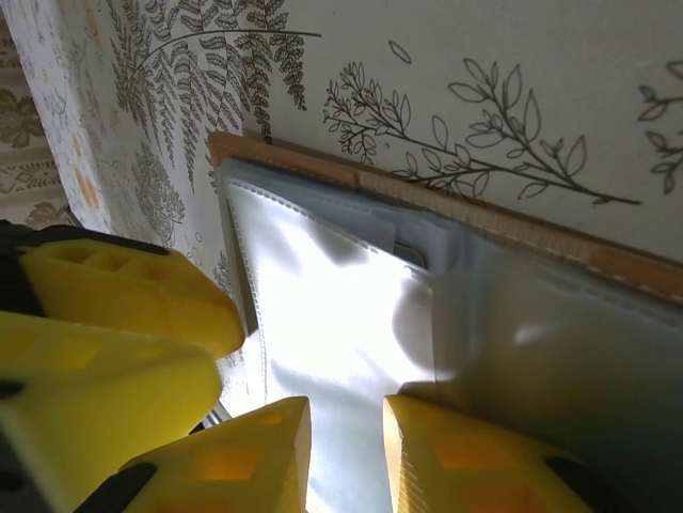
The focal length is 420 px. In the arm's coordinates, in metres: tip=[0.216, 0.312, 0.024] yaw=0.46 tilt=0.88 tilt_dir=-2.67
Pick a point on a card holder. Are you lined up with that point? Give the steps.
Card holder: pixel (459, 320)
Where the gripper would land, going straight down: (379, 395)
Offset right in the picture ≈ 0.018 m
Offset up in the picture ≈ 0.029 m
Picture right, in the arm's axes = (cos(yaw), sin(yaw)) = (cos(0.46), sin(0.46)) = (0.896, 0.444)
Picture up, in the arm's axes = (-sin(yaw), cos(yaw)) = (-0.444, 0.896)
Move = offset right × picture right + offset up × picture up = 0.018 × (0.896, 0.444) + 0.029 × (-0.444, 0.896) = (0.003, 0.034) m
Goal = tip + move = (0.216, 0.312) + (0.003, 0.034) = (0.219, 0.346) m
Distance to move = √(0.003² + 0.034²) = 0.034 m
Lined up (within 0.02 m)? 0.034 ≥ 0.02, so no
